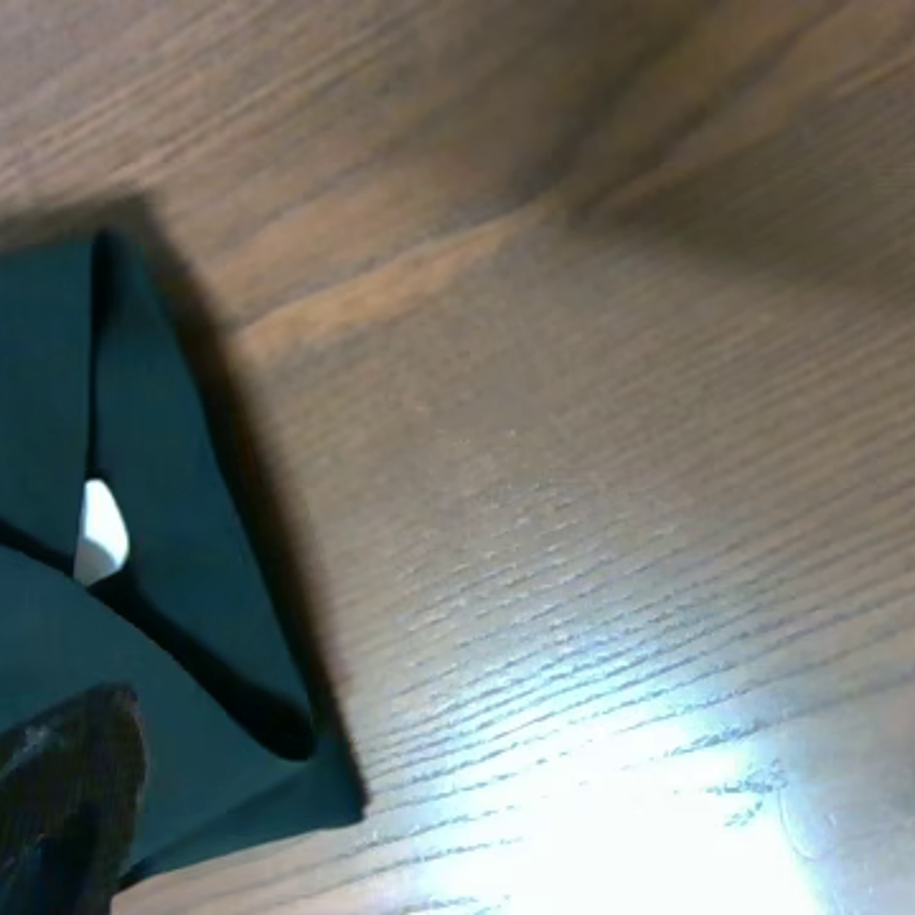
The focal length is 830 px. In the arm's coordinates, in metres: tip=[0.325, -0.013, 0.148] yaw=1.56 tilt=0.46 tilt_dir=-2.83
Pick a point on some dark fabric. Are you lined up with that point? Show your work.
Dark fabric: pixel (6, 390)
Going straight down, the gripper lands at: (626, 573)
Offset right in the image ≈ -0.202 m
Offset up in the image ≈ 0.056 m
Image right, in the arm's axes = (cos(yaw), sin(yaw)) = (cos(1.56), sin(1.56)) = (0.011, 1.000)
Image up, in the arm's axes = (-sin(yaw), cos(yaw)) = (-1.000, 0.011)
Move = offset right · image right + offset up · image up = -0.202 · (0.011, 1.000) + 0.056 · (-1.000, 0.011) = (-0.058, -0.201) m
Goal = tip + move = (0.325, -0.013) + (-0.058, -0.201) = (0.267, -0.214) m
Distance to move = √((-0.058)² + (-0.201)²) = 0.209 m
Lined up (within 0.02 m)? 0.209 ≥ 0.02, so no
